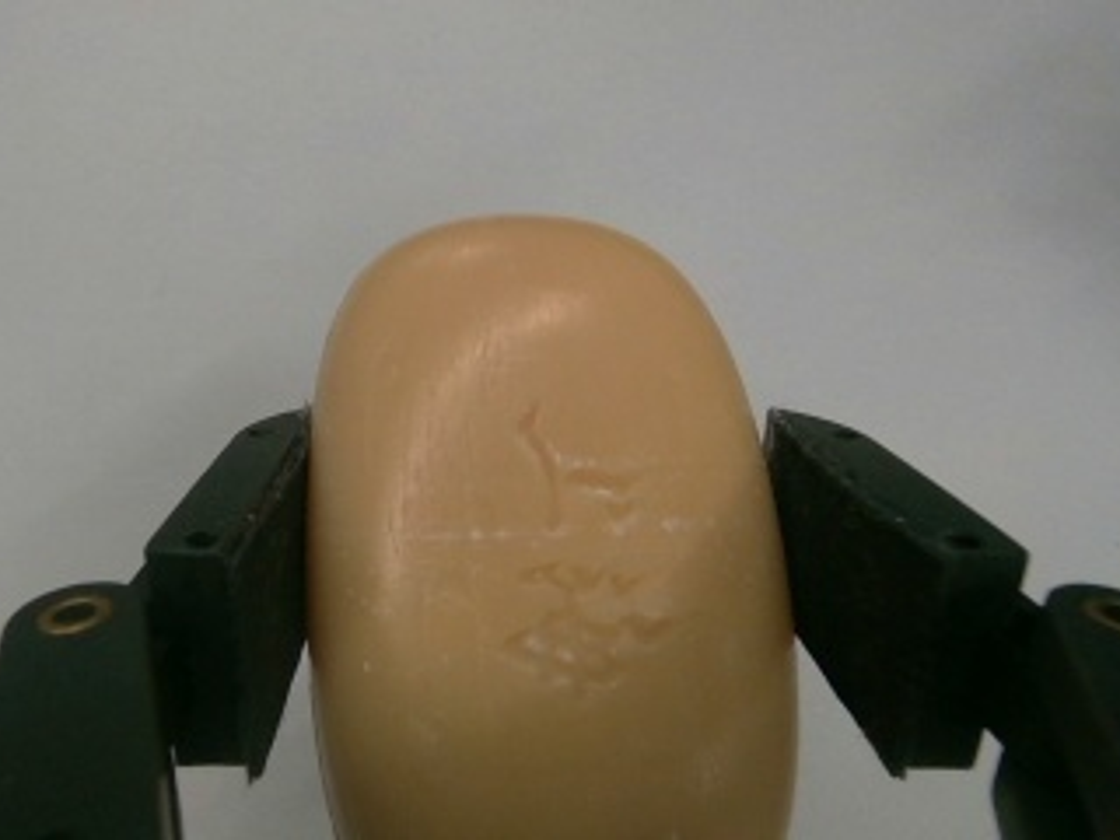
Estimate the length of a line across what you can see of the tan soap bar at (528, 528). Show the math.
True span ≈ 5.4 cm
Opposite edges: (309, 528), (775, 528)
Span in pixels = 775 − 309 = 466 px
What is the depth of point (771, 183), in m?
0.23
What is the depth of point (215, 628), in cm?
6.9
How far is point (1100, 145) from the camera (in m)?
0.25
